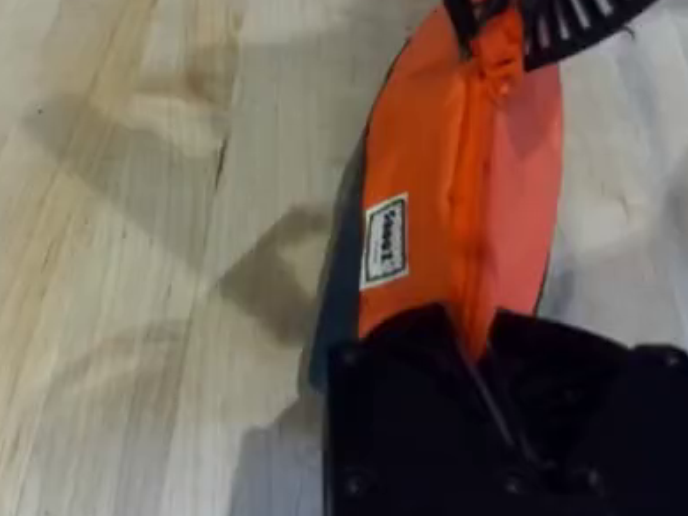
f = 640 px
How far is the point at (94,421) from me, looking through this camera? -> 22.3 centimetres
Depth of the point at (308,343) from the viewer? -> 26.0 centimetres
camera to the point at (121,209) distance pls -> 26.9 centimetres
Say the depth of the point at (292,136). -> 31.3 centimetres
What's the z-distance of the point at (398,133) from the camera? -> 23.2 centimetres
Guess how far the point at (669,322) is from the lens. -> 31.4 centimetres
